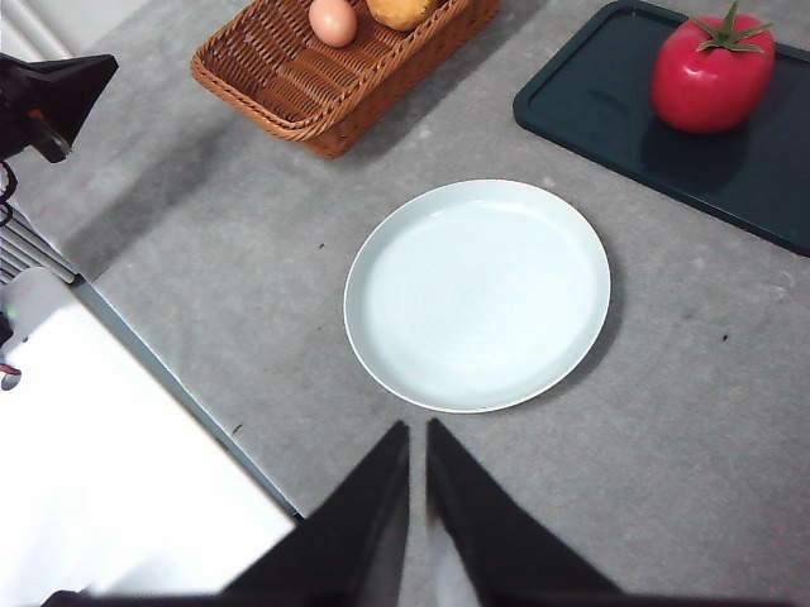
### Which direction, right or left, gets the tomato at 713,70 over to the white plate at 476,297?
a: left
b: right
a

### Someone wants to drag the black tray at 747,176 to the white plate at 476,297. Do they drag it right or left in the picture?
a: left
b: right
a

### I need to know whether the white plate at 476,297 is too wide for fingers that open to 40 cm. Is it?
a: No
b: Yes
a

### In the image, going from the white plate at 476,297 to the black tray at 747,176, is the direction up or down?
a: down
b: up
b

